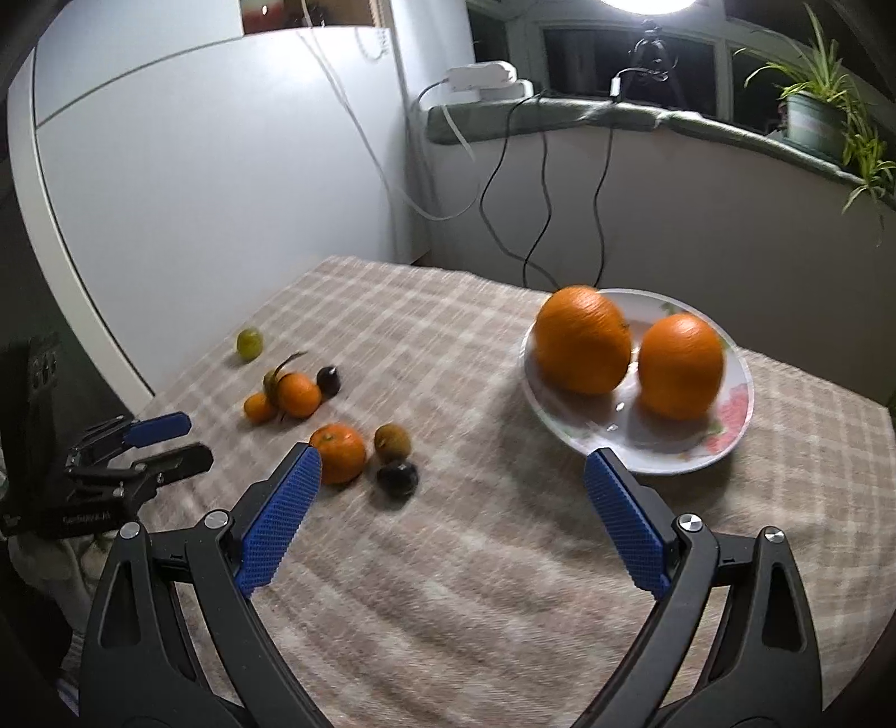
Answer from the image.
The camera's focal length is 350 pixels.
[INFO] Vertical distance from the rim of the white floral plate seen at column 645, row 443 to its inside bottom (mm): 29
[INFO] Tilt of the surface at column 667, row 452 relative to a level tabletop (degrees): 37
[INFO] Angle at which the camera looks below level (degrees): 42
